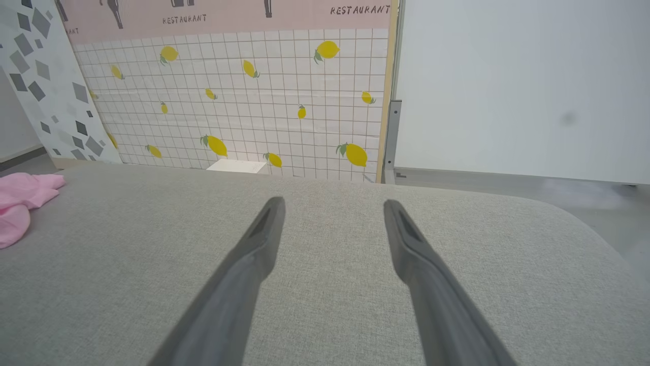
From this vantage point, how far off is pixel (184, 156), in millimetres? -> I'd estimate 1125 mm.
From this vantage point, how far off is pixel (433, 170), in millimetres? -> I'd estimate 1052 mm.
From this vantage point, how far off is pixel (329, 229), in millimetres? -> I'd estimate 334 mm.
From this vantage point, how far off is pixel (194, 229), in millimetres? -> I'd estimate 335 mm.
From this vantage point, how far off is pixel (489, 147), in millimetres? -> I'd estimate 958 mm.
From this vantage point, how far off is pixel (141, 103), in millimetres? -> I'd estimate 1031 mm.
